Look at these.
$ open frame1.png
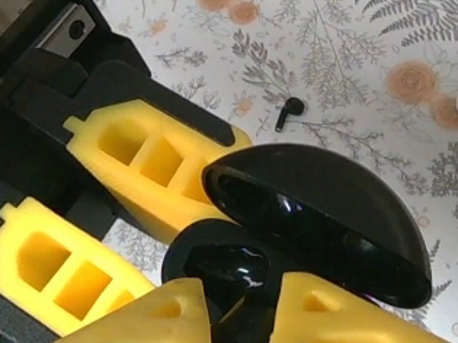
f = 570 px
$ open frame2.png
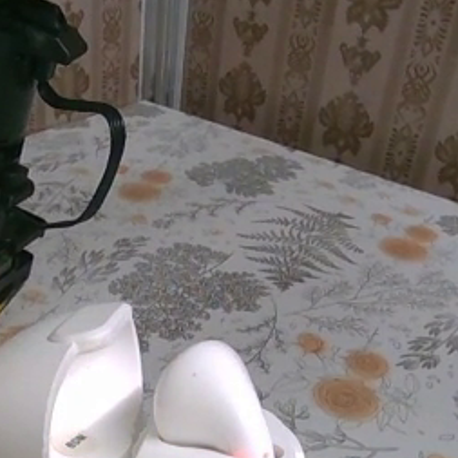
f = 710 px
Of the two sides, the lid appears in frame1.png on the right.
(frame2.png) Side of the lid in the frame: left.
